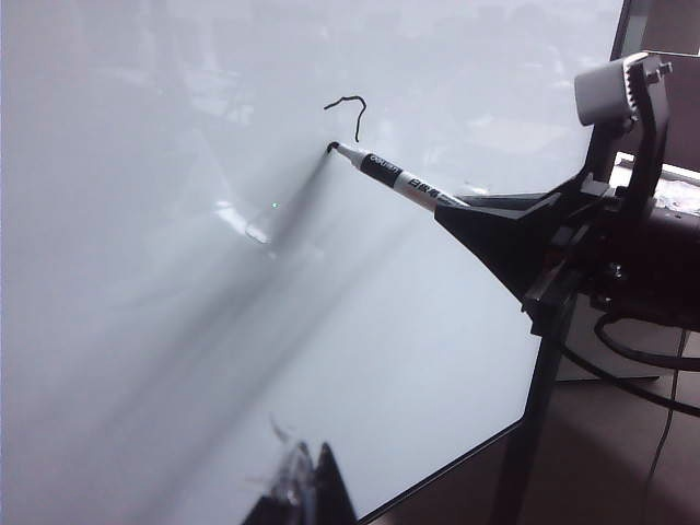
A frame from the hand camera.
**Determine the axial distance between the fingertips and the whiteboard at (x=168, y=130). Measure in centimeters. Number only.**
20.6

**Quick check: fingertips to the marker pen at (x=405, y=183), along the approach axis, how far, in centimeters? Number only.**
24.3

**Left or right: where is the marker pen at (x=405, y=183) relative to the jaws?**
right

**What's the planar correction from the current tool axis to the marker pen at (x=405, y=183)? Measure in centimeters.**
3.7 to the right, then 3.1 down

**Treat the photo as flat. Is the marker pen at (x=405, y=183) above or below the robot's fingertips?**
above

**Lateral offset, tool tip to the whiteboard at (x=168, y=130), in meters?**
0.096 to the left

